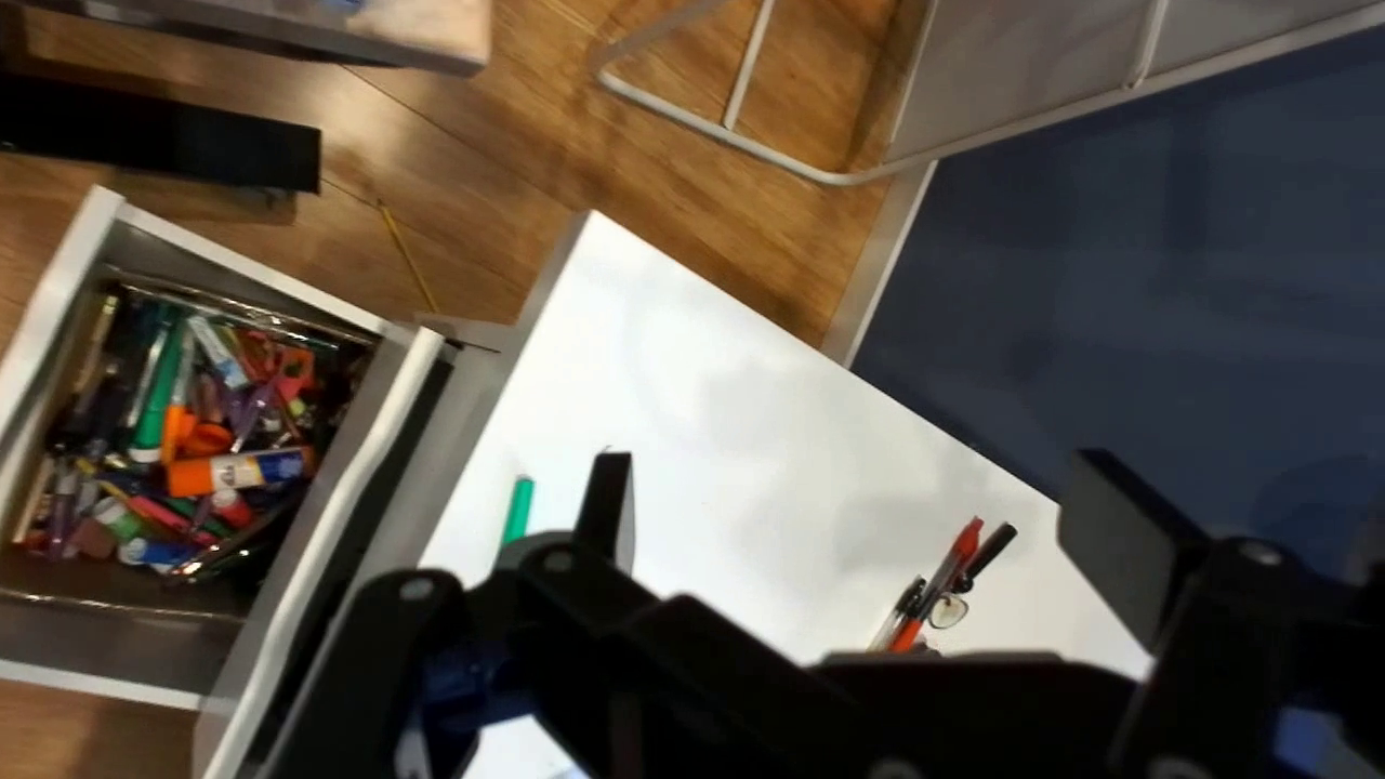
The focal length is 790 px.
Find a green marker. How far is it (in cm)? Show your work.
Position in the image: (522, 506)
Opposite edges: (512, 541), (527, 478)
Size in pixels = √((527 − 512)² + (541 − 478)²) = 65 px
True size ≈ 3.2 cm
Distance = focal length × true size ÷ size in pixels = 790 × 3.2 ÷ 65 = 38.9 cm
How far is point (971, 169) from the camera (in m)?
1.30
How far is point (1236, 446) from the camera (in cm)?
80.3
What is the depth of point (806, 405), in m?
0.48
